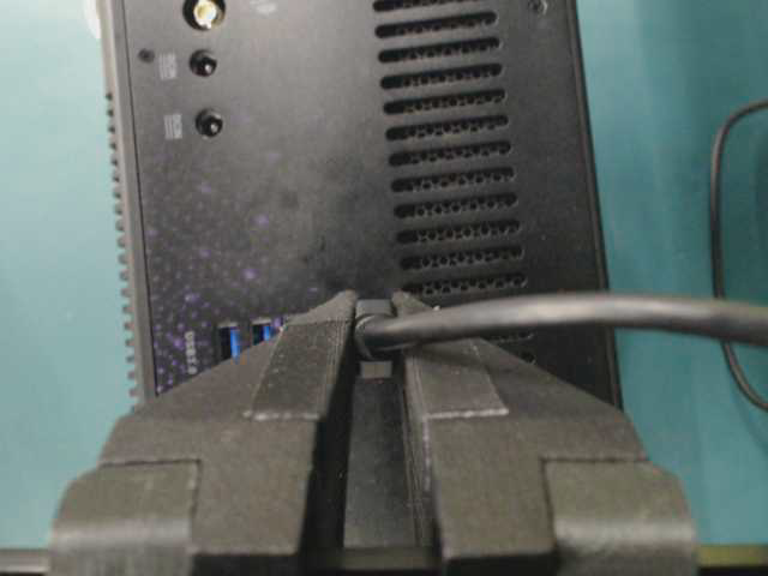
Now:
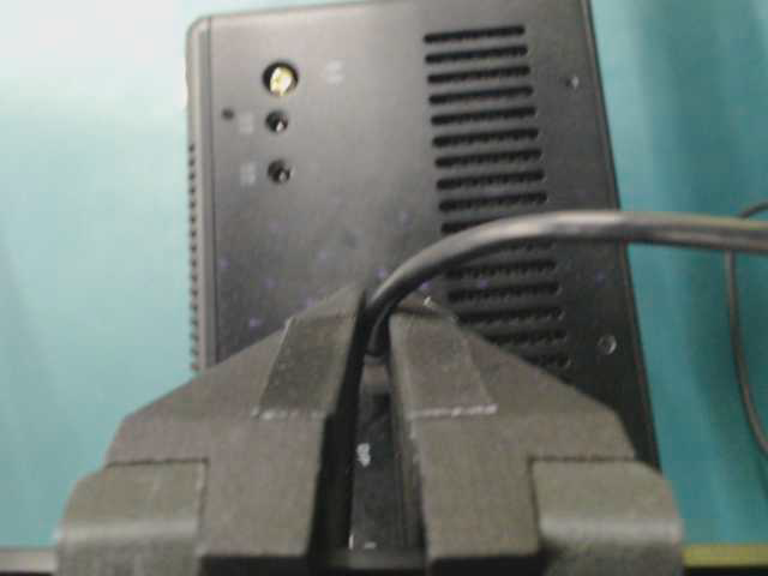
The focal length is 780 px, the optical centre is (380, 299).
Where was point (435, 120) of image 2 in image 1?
[383, 57]
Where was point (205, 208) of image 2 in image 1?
[128, 168]
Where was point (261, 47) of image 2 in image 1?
out of view
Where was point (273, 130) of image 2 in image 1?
[199, 72]
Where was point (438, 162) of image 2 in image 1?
[388, 107]
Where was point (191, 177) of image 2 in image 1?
[111, 129]
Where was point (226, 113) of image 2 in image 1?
[144, 54]
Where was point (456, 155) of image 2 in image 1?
[408, 98]
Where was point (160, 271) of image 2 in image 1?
hidden
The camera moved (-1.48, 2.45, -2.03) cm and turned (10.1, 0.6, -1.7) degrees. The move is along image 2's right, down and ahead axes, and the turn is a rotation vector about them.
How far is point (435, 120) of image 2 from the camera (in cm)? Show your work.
Same point in image 1: (383, 57)
Lens distortion: small
Corrected for the turn = (383, 57) rotated by (-10.1, -0.6, 1.7) degrees = (380, 201)
Shift in y = 201 - 120 = 81 px
Pixels from centre = 201 - 299 = -98 px
Depth = (focal length · move down - pixels from centre · move ahead) / shift = (780 · 2.45 - (-98) · (-2.03)) / 81 = (1911 - 198.94) / 81 = 1712.06 / 81 = 21.1 cm
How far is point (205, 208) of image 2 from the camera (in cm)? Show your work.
Same point in image 1: (128, 168)
Lens distortion: small
Corrected for the turn = (128, 168) rotated by (-10.1, -0.6, 1.7) degrees = (125, 299)
Shift in y = 299 - 208 = 91 px
Pixels from centre = 299 - 299 = 0 px
Depth = (focal length · move down - pixels from centre · move ahead) / shift = (780 · 2.45 - 0 · (-2.03)) / 91 = (1911 - 0) / 91 = 1911 / 91 = 21.0 cm
